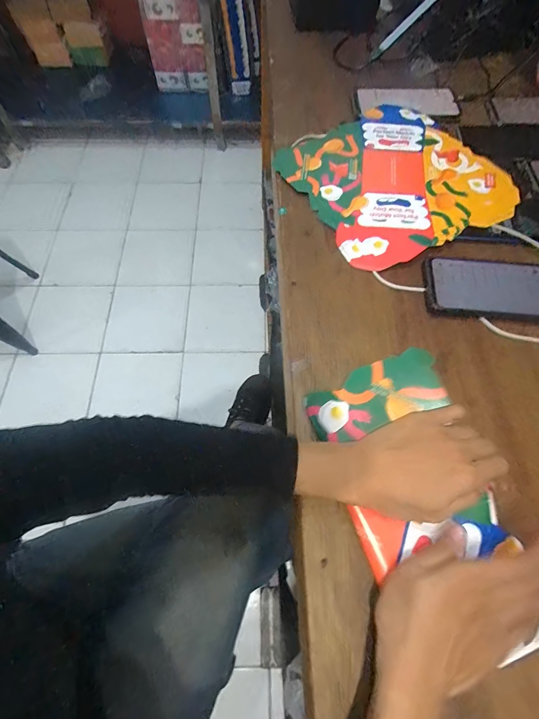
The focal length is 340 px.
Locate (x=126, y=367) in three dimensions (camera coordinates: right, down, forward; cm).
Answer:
(-53.8, 2.9, 127.0)

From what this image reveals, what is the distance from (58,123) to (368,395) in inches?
75.47

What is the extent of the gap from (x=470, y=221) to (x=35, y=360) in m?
1.386

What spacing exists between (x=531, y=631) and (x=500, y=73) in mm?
820

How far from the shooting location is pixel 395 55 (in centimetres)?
61.4

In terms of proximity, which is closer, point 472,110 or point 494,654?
point 494,654

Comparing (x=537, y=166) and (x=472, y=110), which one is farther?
(x=472, y=110)

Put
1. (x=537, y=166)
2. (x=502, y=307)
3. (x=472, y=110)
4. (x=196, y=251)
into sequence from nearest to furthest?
(x=502, y=307) < (x=537, y=166) < (x=472, y=110) < (x=196, y=251)

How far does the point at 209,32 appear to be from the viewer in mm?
1351

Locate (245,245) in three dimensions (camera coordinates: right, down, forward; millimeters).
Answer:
(-111, -529, 1564)

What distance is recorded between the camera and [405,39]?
0.607m

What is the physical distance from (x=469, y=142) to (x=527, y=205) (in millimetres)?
139

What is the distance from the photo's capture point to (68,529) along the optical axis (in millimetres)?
472

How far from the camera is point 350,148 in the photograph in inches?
19.77

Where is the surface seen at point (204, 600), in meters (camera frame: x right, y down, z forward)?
(-0.070, 0.260, 0.365)

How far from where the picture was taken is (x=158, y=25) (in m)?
1.385

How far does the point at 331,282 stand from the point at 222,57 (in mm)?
1600

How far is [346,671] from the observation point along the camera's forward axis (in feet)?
0.853

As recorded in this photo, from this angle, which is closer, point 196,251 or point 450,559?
point 450,559

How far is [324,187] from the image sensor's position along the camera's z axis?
46.8 centimetres

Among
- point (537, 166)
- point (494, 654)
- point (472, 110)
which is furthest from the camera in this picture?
point (472, 110)

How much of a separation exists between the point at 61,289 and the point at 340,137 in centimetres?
124.6

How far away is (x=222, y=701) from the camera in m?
0.862
